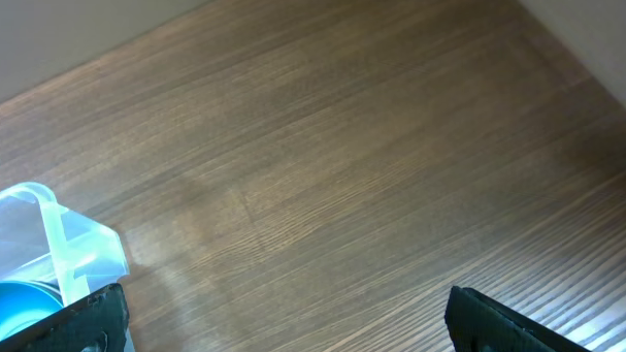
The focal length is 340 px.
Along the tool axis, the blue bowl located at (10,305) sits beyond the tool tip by 18.9 cm.
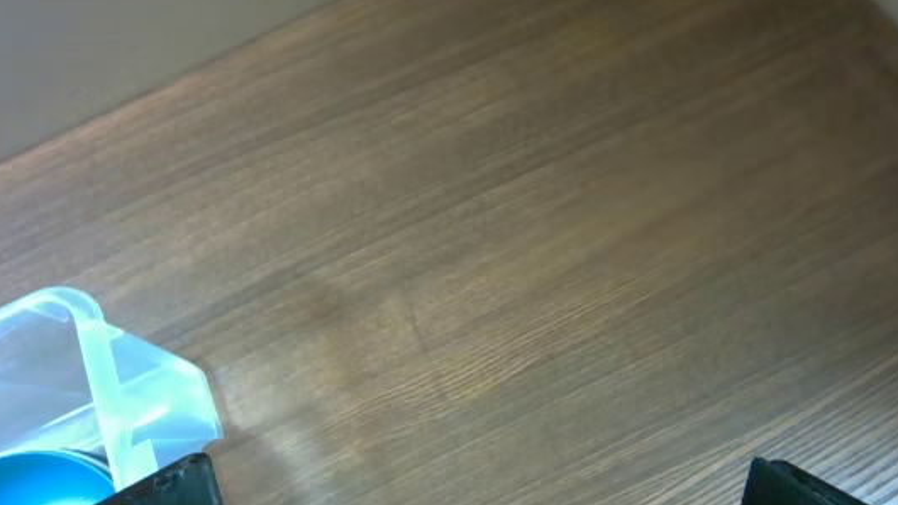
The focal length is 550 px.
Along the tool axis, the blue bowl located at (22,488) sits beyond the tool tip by 18.8 cm.
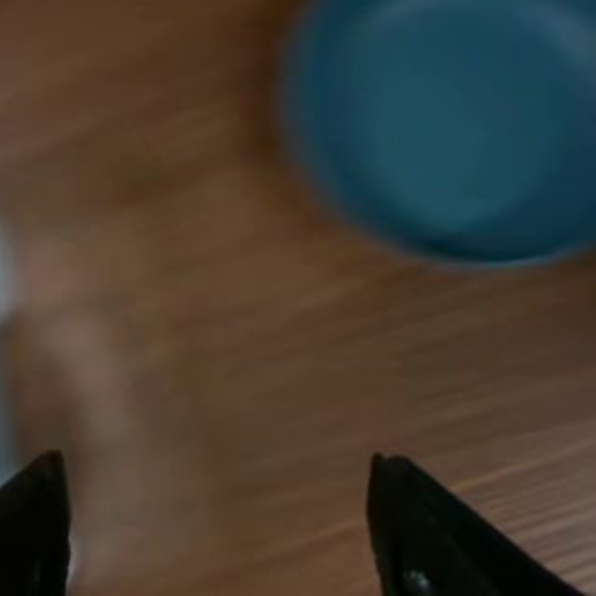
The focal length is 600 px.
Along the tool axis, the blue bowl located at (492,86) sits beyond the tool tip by 29.9 cm.
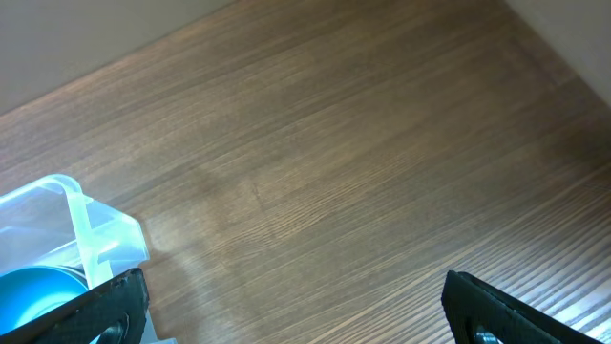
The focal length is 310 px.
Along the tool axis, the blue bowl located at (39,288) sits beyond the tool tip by 18.9 cm.
